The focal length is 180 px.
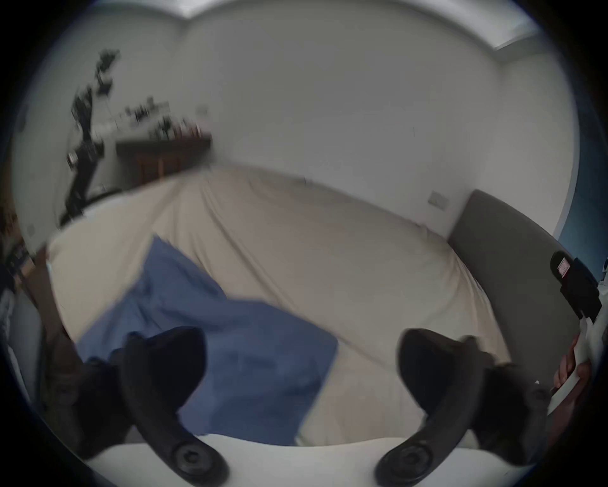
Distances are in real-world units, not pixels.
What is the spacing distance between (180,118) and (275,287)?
6.881 feet

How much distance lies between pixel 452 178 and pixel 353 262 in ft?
3.83

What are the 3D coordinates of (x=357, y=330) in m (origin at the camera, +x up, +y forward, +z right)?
(-0.198, 0.371, 0.121)

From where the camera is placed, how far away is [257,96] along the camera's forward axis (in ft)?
3.56

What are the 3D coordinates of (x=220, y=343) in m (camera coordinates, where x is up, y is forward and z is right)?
(-0.179, 0.269, -0.149)

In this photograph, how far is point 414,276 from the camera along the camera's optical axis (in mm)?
620

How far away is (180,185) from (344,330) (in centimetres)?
97.1

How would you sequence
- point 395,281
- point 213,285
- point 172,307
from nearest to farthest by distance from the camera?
point 172,307 → point 213,285 → point 395,281

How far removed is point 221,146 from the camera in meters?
1.37

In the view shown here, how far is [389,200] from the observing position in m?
1.24

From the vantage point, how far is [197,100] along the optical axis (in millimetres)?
1176

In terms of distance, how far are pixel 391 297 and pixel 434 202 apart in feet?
3.56

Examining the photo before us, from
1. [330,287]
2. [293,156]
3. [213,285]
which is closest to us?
[213,285]

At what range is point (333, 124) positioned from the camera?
1.08 meters

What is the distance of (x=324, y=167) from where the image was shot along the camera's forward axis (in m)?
1.26

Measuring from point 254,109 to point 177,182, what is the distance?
876mm

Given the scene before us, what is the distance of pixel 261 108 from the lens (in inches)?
44.68

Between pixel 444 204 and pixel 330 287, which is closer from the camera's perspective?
pixel 330 287

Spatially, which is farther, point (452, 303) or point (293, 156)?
point (293, 156)

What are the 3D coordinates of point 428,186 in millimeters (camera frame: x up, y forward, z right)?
(429, 1090, 923)

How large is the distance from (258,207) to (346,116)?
0.92m

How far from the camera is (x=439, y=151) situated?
93.4 cm

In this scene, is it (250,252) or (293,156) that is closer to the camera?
(250,252)
